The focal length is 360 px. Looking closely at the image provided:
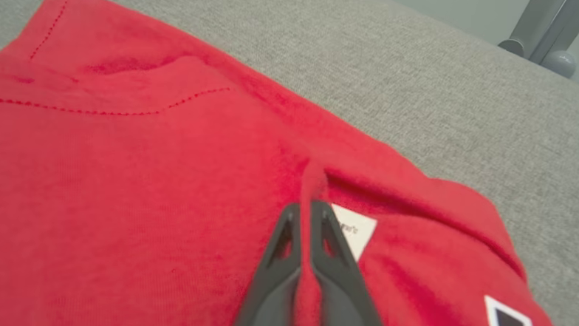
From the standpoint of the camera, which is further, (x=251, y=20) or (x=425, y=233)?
(x=251, y=20)

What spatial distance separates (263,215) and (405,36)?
0.146m

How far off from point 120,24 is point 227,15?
6.4 centimetres

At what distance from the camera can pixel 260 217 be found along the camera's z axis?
0.343 ft

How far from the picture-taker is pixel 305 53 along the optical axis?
0.182 m

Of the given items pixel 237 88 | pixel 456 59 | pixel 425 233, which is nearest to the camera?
pixel 425 233

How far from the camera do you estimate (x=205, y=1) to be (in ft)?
0.693

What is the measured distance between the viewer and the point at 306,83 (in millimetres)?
165

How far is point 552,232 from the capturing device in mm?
124

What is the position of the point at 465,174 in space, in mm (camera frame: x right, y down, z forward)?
(67, 5, 138)

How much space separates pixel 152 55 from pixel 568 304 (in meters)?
0.168

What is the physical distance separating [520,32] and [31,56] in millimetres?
476

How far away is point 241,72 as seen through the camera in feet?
0.467

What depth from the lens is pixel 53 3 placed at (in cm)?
16.5

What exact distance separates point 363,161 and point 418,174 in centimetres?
2.0

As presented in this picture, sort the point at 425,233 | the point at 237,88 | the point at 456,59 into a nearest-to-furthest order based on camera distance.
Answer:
the point at 425,233, the point at 237,88, the point at 456,59

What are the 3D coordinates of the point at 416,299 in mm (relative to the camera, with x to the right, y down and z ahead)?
(32, 35, 90)

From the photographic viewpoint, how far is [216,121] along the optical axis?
12.1 cm

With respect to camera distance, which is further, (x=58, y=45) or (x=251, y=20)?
(x=251, y=20)

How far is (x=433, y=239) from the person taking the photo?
0.102 meters

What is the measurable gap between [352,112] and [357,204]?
0.055 metres

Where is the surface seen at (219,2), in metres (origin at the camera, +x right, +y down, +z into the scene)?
(-0.039, -0.090, 0.210)

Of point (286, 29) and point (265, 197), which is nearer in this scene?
point (265, 197)
